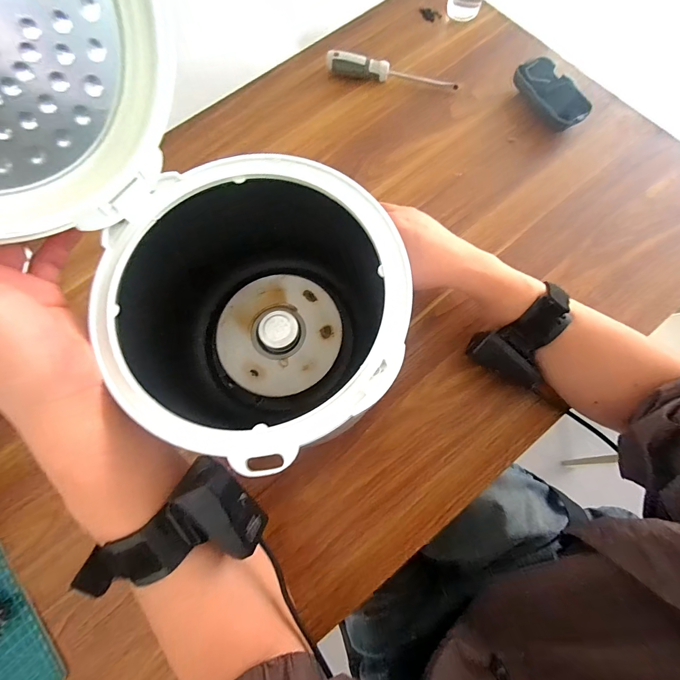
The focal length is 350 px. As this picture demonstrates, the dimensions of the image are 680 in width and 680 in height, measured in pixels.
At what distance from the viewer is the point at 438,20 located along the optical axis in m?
0.543

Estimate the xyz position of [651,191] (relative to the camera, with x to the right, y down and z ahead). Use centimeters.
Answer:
(39.6, -18.9, 44.2)

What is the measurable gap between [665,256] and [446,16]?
18.91 inches

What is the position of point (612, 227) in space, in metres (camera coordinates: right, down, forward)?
(0.340, -0.141, 0.434)

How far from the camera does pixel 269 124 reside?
0.468 meters

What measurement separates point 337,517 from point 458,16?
736 mm

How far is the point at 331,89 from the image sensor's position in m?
0.489

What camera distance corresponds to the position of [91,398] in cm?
19.9

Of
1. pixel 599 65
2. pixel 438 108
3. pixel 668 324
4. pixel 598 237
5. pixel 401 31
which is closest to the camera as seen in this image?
pixel 598 237

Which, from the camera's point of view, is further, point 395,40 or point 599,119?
point 395,40

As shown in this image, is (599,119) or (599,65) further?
(599,65)

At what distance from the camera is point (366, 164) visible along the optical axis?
45.5 centimetres

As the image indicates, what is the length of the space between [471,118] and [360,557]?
55.3cm

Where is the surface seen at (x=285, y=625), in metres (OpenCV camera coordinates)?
(-0.042, 0.219, 0.267)

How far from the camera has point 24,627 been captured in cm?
33.1

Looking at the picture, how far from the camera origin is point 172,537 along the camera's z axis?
22.2 cm

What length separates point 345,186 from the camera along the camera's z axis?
0.797 ft

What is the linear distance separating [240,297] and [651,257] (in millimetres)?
481

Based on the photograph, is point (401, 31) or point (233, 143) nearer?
point (233, 143)

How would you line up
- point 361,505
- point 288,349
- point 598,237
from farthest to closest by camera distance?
1. point 598,237
2. point 361,505
3. point 288,349

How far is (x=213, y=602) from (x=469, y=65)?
0.713 m

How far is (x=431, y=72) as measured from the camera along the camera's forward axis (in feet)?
1.710

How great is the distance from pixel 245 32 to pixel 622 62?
166.1cm
